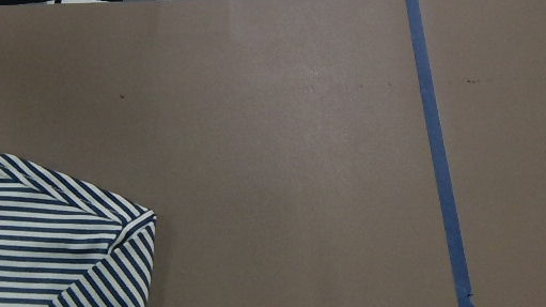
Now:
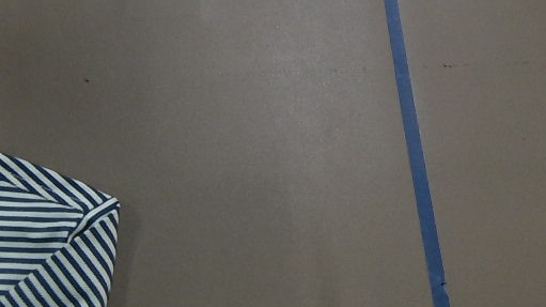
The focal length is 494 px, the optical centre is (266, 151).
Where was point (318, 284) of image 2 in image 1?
[348, 294]
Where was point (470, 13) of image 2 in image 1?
[492, 29]
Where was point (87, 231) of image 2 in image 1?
[126, 243]
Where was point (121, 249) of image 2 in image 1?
[157, 259]
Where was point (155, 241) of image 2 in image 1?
[190, 252]
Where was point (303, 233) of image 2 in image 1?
[333, 245]
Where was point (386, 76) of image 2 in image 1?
[411, 91]
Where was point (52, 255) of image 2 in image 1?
[93, 265]
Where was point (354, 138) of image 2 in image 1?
[380, 152]
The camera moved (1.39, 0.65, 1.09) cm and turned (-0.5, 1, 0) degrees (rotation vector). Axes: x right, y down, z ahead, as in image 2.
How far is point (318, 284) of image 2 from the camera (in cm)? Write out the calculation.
In image 1: (348, 294)
Lens distortion: small
With the camera's turn undone = (348, 294) rotated by (0.5, -1, 0) degrees = (339, 289)
Parallax in x = 339 - 318 = 21 px
Pixels from centre = 339 - 266 = 73 px
Depth = (focal length * move right - pixels from centre * move ahead) / parallax = (494 * 1.39 - 73 * 1.09) / 21 = (686.66 - 79.57) / 21 = 607.09 / 21 = 28.9 cm
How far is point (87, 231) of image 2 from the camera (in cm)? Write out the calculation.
In image 1: (126, 243)
Lens distortion: small
With the camera's turn undone = (126, 243) rotated by (0.5, -1, 0) degrees = (117, 239)
Parallax in x = 117 - 87 = 30 px
Pixels from centre = 117 - 266 = -149 px
Depth = (focal length * move right - pixels from centre * move ahead) / parallax = (494 * 1.39 - (-149) * 1.09) / 30 = (686.66 - (-162.41)) / 30 = 849.07 / 30 = 28.3 cm
